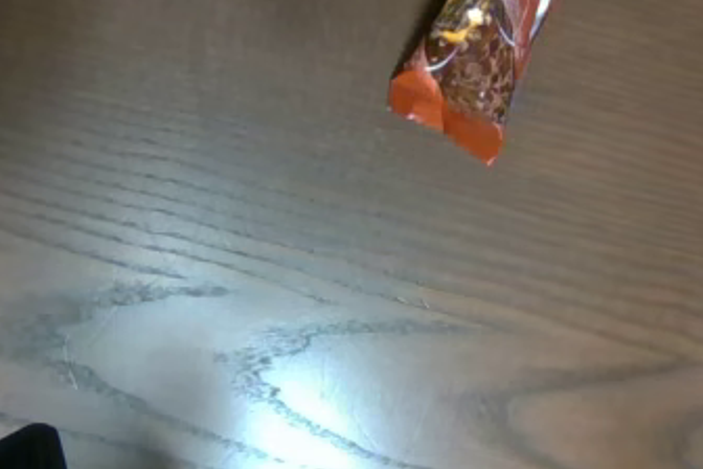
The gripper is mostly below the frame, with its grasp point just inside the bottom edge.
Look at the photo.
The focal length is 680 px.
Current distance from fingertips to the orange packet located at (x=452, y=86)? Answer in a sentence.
It measures 181mm.
